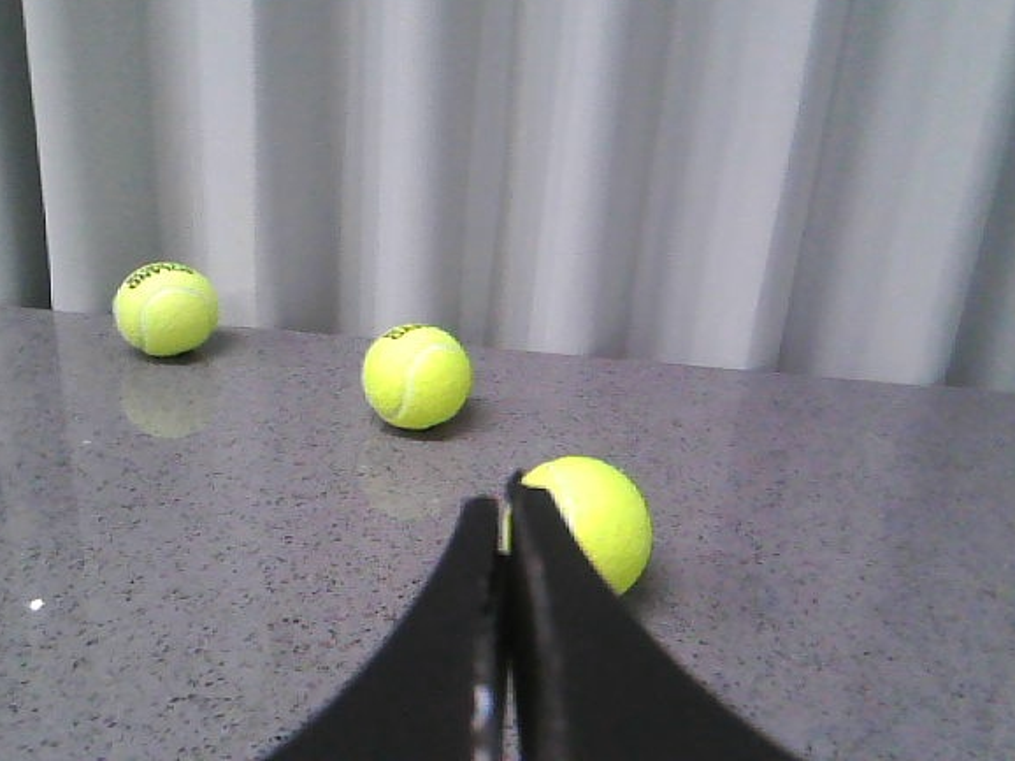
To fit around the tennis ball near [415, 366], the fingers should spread 6.7 cm.
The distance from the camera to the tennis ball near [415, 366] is 51.7 cm.
